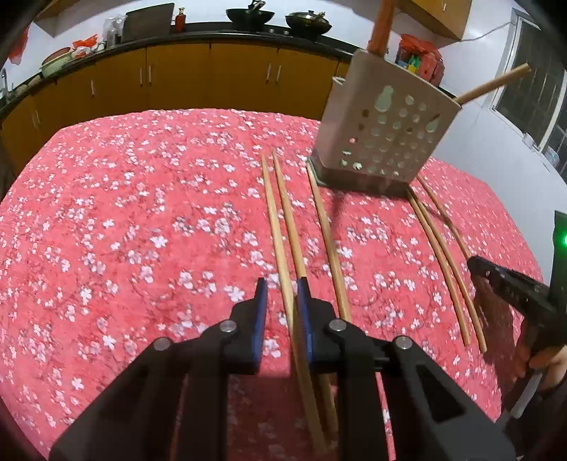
Input: depth of the point at (296, 311)
Tell me briefly.
Output: Roughly 13.1 cm from the viewpoint.
Input: How do the point at (201, 227) and the point at (201, 355) compare, which is closer to the camera? Tell me briefly.
Output: That's the point at (201, 355).
Input: Is the point at (383, 227) nearer than 10 cm to the camera or not? Reply YES or NO.
Output: NO
Input: How far is the point at (295, 344) from me, looking through this camera? Tell me briefly.
Output: 11.9 cm, roughly.
Input: Camera distance of the point at (389, 86)? Tell me briefly.
Output: Depth: 13.3 cm.
Input: How far off is the point at (448, 146) from whoever took this picture? Tell me briefly.
Output: About 138.2 cm from the camera.
